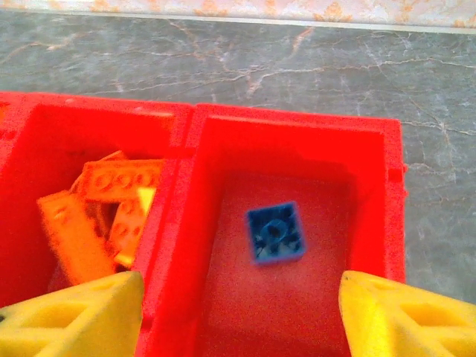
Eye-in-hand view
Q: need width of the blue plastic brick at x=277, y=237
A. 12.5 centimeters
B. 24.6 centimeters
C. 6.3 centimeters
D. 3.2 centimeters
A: D
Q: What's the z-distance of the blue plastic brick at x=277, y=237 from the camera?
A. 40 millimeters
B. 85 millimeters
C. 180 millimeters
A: C
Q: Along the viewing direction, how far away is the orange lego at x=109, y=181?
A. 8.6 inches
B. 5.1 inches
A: A
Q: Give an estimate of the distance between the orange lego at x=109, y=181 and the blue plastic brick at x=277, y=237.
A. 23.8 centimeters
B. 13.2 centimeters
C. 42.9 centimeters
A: B
